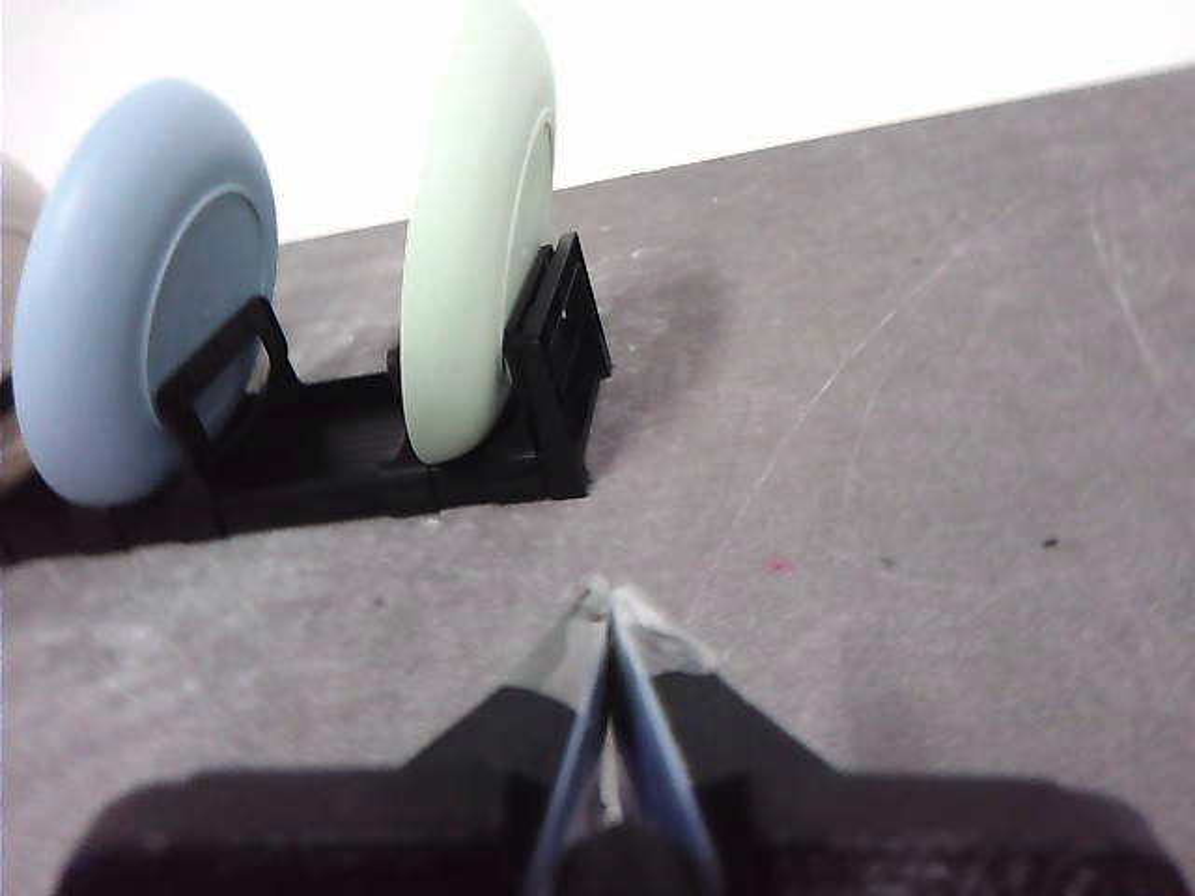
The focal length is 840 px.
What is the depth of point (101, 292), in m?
0.31
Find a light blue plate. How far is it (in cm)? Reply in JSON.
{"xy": [140, 282], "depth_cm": 33.0}
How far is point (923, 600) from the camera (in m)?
0.28
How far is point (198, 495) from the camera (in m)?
0.39
